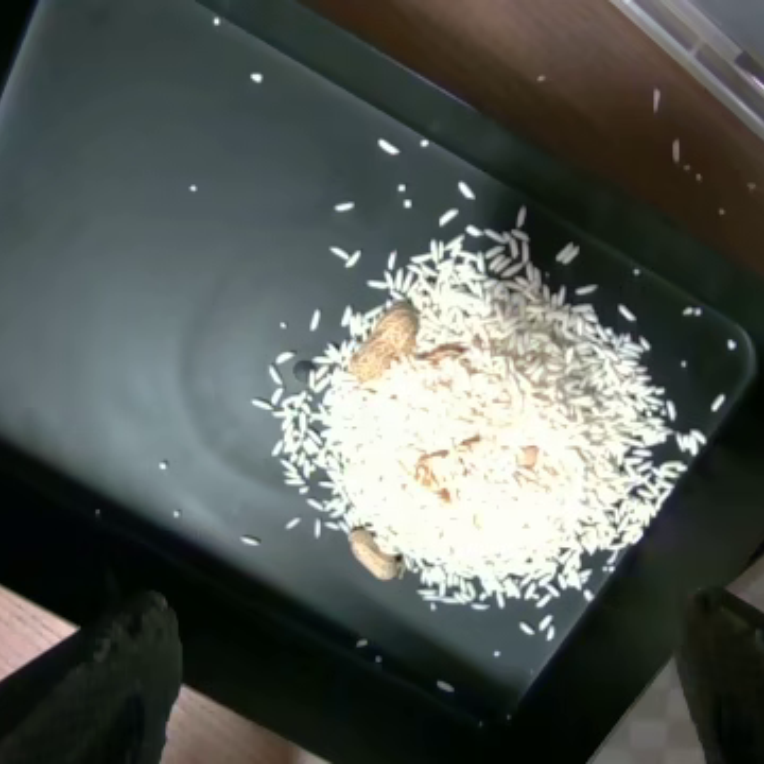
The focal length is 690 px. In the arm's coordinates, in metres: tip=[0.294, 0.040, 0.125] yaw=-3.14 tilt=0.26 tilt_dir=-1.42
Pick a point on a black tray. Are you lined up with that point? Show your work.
Black tray: at (64, 389)
Where the gripper would land: (434, 412)
Error right in the picture ~ -0.126 m
Error up in the picture ~ 0.003 m
Picture right, in the arm's axes = (cos(yaw), sin(yaw)) = (cos(-3.14), sin(-3.14)) = (-1.000, -0.002)
Picture up, in the arm's axes = (-sin(yaw), cos(yaw)) = (0.002, -1.000)
Move = error right * picture right + error up * picture up = -0.126 * (-1.000, -0.002) + 0.003 * (0.002, -1.000) = (0.126, -0.003) m
Goal = tip + move = (0.294, 0.040) + (0.126, -0.003) = (0.420, 0.037) m
Distance to move = sqrt(0.126**2 + (-0.003)**2) = 0.126 m
Lined up (within 0.02 m)? 0.126 >= 0.02, so no
